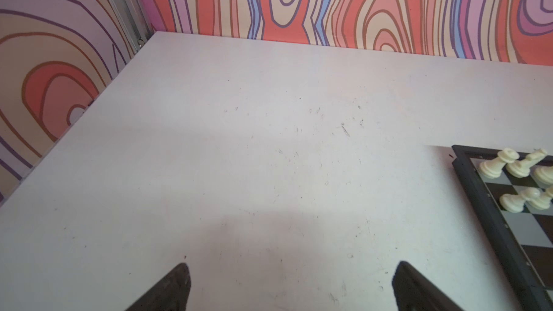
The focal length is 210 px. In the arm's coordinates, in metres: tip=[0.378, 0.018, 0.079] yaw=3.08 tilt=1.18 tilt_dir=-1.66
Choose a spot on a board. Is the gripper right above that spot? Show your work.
Board: pixel (528, 233)
Where the gripper would land: (279, 304)
Error right in the image: about 0.198 m
Error up in the image: about 0.042 m
Image right, in the arm's axes = (cos(yaw), sin(yaw)) = (cos(3.08), sin(3.08)) = (-0.998, 0.062)
Image up, in the arm's axes = (-sin(yaw), cos(yaw)) = (-0.062, -0.998)
Move = error right * image right + error up * image up = 0.198 * (-0.998, 0.062) + 0.042 * (-0.062, -0.998) = (-0.200, -0.030) m
New position = tip + move = (0.378, 0.018) + (-0.200, -0.030) = (0.178, -0.012) m
Length of the move = sqrt((-0.200)^2 + (-0.030)^2) = 0.202 m
Lined up (within 0.02 m)? 0.202 >= 0.02, so no
